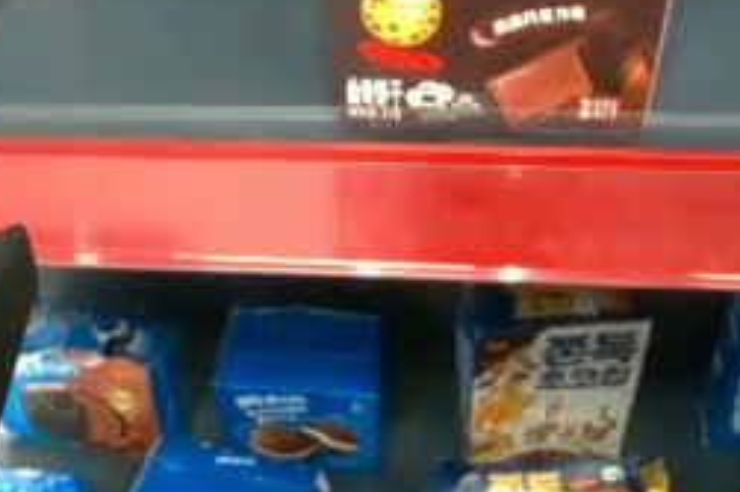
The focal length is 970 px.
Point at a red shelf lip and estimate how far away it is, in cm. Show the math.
Pixel: (396, 210)
Endpoints: (362, 271), (366, 141)
Size in pixels = √((366 − 362)² + (271 − 141)²) = 130 px
Physical size ≈ 4.0 cm
Depth = focal length × physical size ÷ size in pixels = 970 × 4.0 ÷ 130 = 29.8 cm
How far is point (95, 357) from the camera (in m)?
0.614
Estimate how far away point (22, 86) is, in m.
0.305
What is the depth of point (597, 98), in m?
0.266
